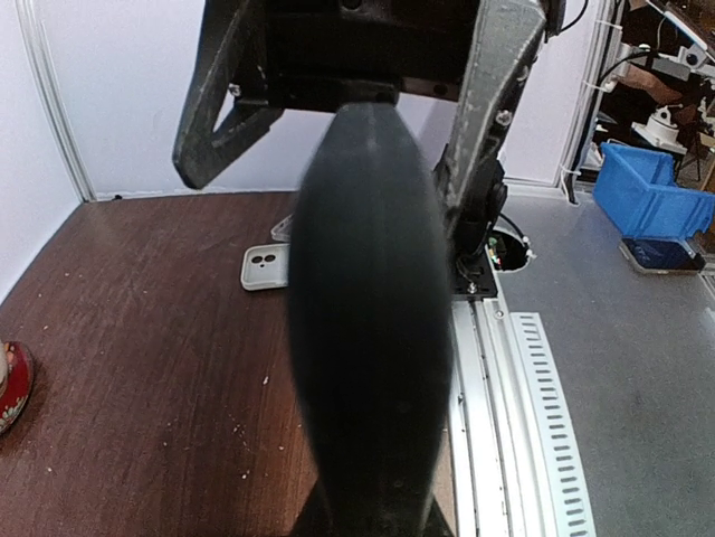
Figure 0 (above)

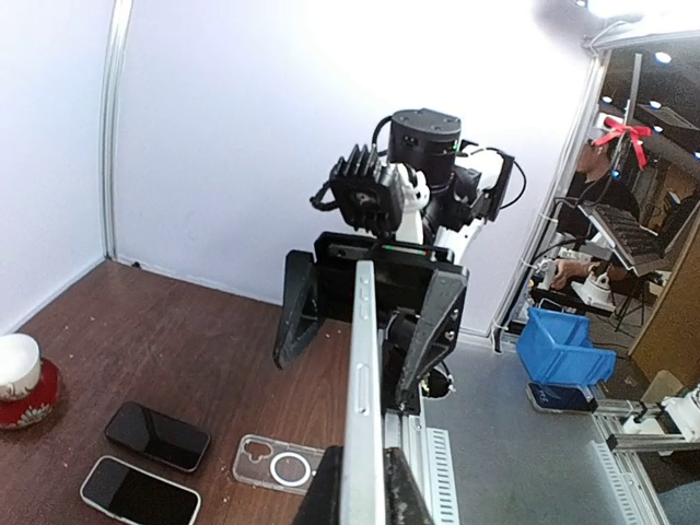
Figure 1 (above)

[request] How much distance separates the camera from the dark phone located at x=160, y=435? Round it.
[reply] 43 cm.
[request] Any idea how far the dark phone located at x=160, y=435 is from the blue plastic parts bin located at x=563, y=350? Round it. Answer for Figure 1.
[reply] 75 cm.
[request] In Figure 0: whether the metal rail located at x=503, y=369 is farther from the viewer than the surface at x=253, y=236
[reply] No.
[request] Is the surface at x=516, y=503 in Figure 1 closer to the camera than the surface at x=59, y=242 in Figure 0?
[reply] Yes.
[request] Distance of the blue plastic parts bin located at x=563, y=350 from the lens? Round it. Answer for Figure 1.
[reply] 68 cm.
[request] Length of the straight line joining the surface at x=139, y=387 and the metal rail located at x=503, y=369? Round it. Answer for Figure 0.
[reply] 40 cm.
